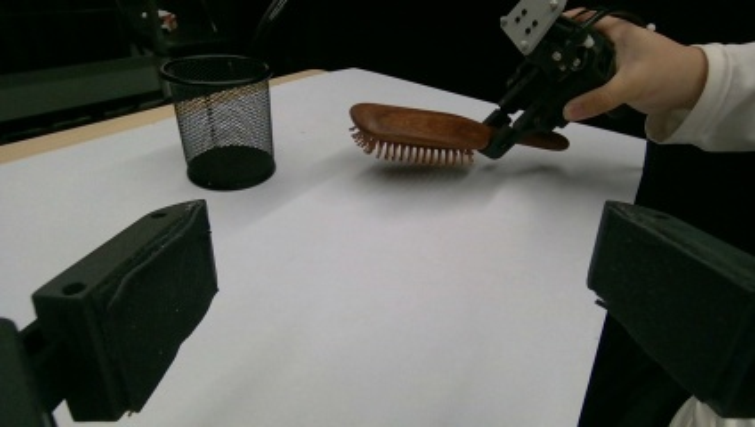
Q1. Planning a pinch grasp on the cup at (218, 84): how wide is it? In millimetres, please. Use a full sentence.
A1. The real width of the cup at (218, 84) is roughly 75 millimeters.

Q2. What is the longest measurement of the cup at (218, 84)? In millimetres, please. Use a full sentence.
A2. Measured end to end, the cup at (218, 84) is approximately 125 millimeters.

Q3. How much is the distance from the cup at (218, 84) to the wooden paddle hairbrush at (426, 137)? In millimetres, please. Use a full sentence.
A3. The estimated distance from the wooden paddle hairbrush at (426, 137) to the cup at (218, 84) is 185 millimeters.

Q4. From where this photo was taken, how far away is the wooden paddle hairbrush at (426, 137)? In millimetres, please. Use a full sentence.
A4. Looking through the camera, the wooden paddle hairbrush at (426, 137) is about 367 millimeters away.

